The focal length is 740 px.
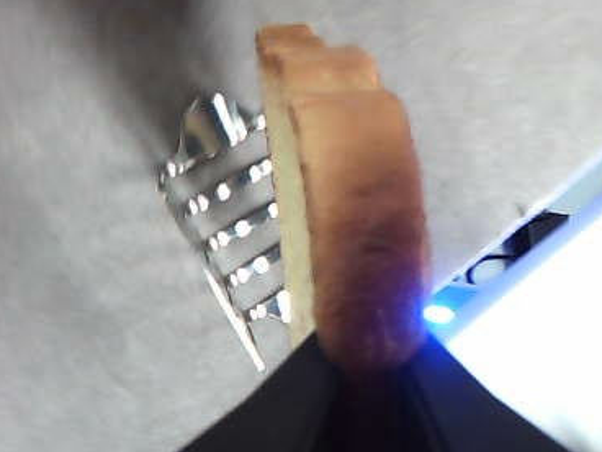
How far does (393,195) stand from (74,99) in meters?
0.239

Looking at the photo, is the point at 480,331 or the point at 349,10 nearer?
the point at 349,10

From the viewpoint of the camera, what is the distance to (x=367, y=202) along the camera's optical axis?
0.102m

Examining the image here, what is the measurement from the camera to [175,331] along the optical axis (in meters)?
0.336

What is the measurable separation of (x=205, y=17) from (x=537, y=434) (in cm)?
27.5

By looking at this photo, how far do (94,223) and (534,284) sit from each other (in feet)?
0.765

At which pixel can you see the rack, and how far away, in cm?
(229, 236), 33.8 cm

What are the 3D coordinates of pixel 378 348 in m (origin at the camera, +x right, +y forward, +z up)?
(0.011, 0.104, -0.017)

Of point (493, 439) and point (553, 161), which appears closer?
point (493, 439)

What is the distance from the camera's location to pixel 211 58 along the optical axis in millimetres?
328

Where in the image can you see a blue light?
(440,313)

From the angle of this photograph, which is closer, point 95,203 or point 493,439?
point 493,439

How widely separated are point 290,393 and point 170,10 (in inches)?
10.02

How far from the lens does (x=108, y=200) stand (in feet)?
1.054

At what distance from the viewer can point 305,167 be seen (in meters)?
0.104

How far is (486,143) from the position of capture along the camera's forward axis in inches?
14.91

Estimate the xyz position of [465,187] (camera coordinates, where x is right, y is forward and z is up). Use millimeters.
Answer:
(85, 378, 20)

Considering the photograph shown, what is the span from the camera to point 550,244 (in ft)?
1.336

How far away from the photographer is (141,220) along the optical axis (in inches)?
12.85
